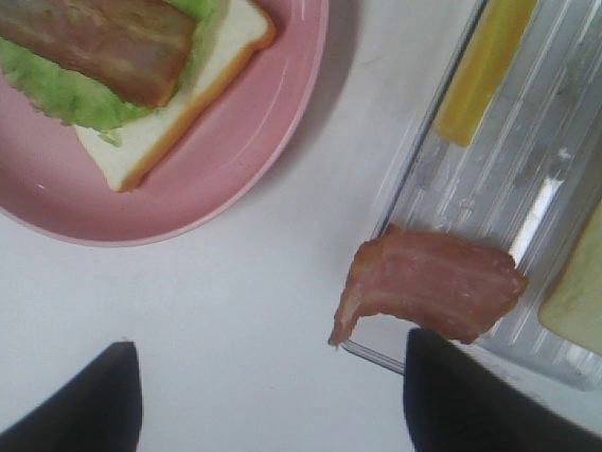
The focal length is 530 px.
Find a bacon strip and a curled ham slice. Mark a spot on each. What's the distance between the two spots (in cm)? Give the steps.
Bacon strip: pixel (131, 45), depth ≈ 23.1 cm
Curled ham slice: pixel (436, 280), depth ≈ 24.9 cm
Offset across the image ≈ 17.2 cm
Depth offset = 24.9 − 23.1 = 1.8 cm
Straight-line distance = √(offset across the image² + depth offset²) = √(17.2² + 1.8²) = 17.3 cm
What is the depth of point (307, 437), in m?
0.285
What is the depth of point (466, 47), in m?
0.238
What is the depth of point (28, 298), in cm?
30.0
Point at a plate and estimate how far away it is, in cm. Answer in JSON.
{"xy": [23, 161], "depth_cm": 27.4}
